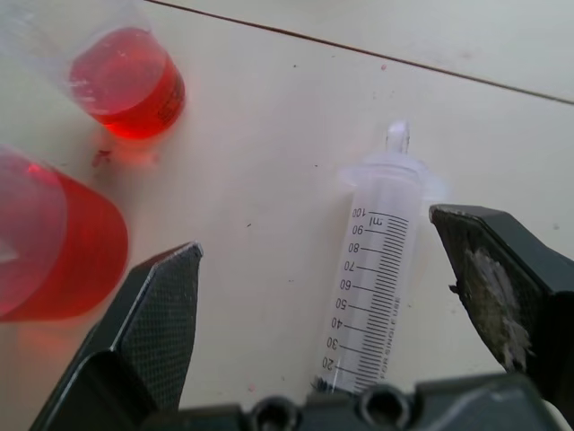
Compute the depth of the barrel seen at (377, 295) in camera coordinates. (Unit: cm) 16.4cm
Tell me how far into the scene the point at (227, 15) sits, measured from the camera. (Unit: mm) 251mm
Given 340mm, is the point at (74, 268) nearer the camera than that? yes
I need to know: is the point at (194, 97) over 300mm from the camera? no
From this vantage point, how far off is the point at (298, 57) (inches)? 9.4in
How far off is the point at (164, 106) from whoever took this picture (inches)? 8.5in
